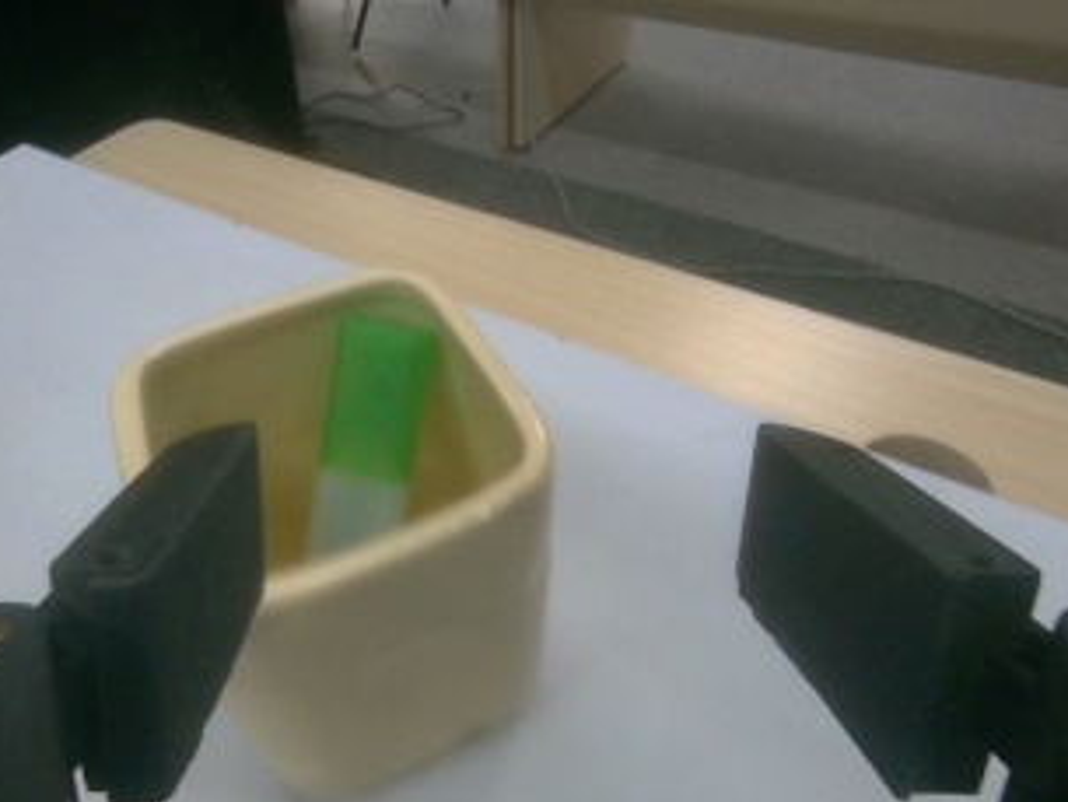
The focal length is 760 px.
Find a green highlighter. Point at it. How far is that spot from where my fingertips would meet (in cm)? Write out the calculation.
Where the fingertips would meet: pixel (496, 464), depth ≈ 11.2 cm
Green highlighter: pixel (383, 348), depth ≈ 17.4 cm
Ahead = object depth − fingertip depth = 17.4 − 11.2 = 6.2 cm
Right of the fingertips ≈ -2.1 cm
Down from the fingertips ≈ -2.3 cm
Total distance = √(ahead² + right² + down²) = √(6.2² + (-2.1)² + (-2.3)²) = 6.9 cm
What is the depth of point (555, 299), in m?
0.395
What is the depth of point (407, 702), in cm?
17.9
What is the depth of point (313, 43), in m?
2.289
